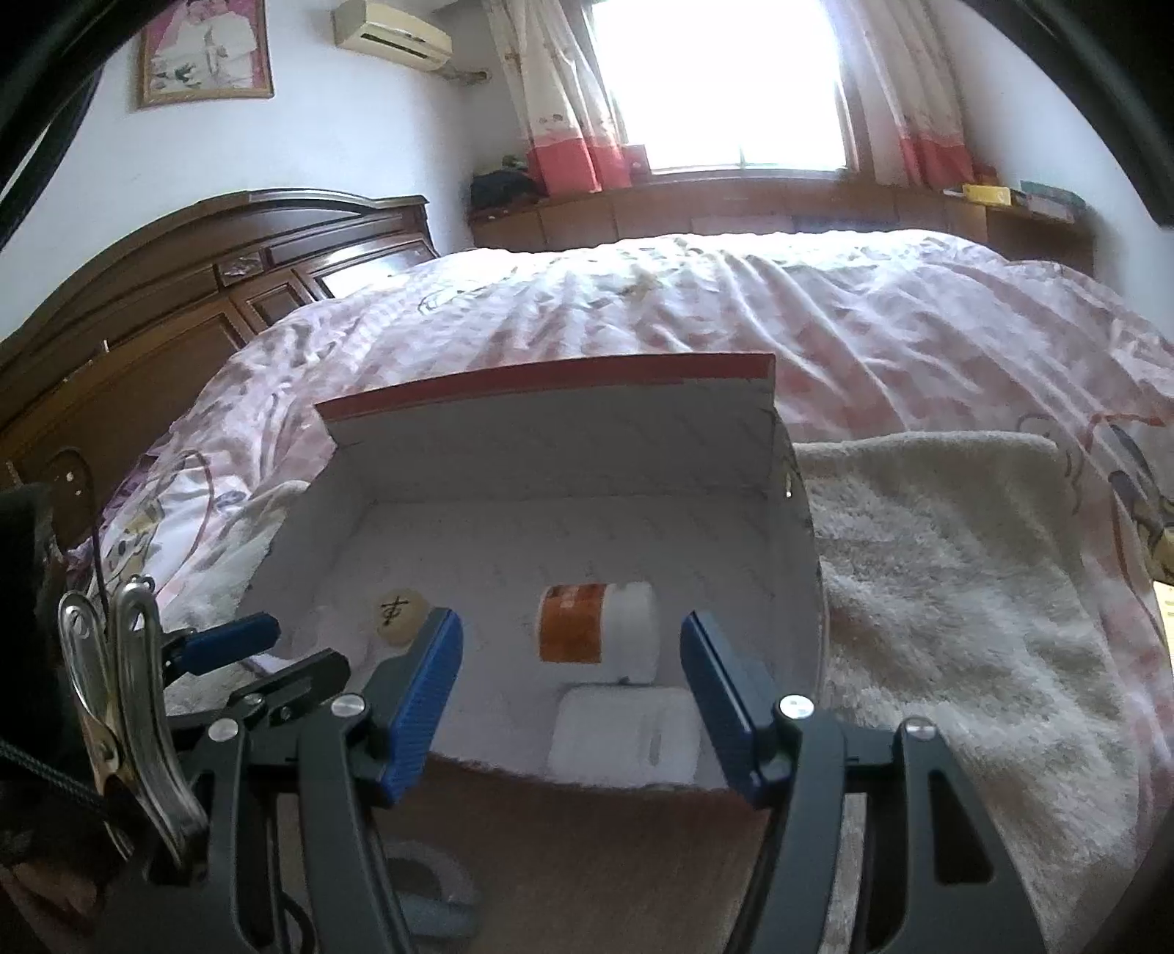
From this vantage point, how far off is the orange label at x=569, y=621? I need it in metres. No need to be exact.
0.16 m.

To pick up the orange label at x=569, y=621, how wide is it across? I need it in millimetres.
23 mm.

